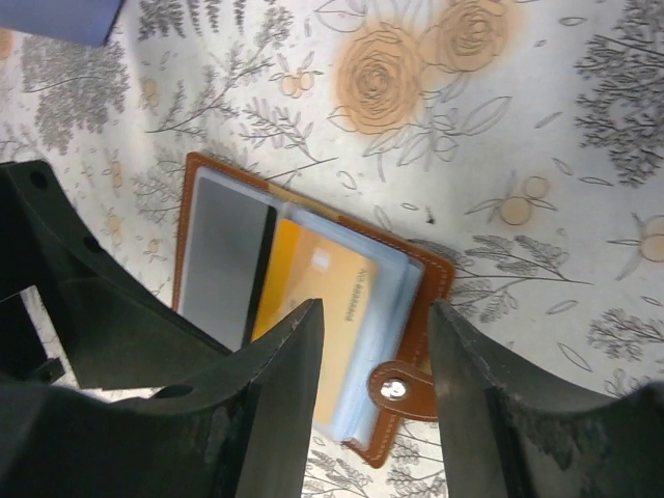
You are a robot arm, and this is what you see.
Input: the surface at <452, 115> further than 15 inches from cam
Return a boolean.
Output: False
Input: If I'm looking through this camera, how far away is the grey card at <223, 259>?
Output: 23.6 centimeters
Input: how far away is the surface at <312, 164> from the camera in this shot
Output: 21.0 centimeters
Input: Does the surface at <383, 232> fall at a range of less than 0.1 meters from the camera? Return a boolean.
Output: False
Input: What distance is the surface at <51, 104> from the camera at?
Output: 33.8 centimeters
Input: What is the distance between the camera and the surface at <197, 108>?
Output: 25.0 centimeters
